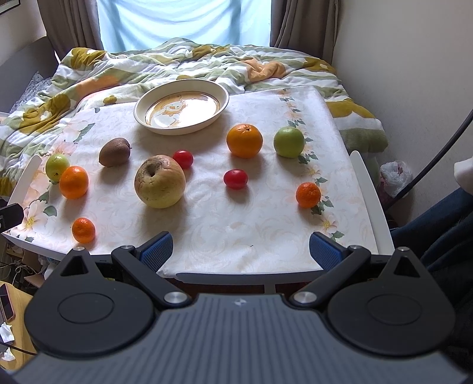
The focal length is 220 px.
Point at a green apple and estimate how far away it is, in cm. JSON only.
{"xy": [289, 141], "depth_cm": 33.8}
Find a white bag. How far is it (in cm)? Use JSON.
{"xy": [395, 177], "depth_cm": 68.2}
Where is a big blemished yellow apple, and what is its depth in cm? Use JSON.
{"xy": [160, 182], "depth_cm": 25.7}
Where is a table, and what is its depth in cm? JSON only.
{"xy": [266, 230], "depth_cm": 28.1}
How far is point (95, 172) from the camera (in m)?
0.334
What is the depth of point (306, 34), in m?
1.202
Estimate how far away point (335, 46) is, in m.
1.142
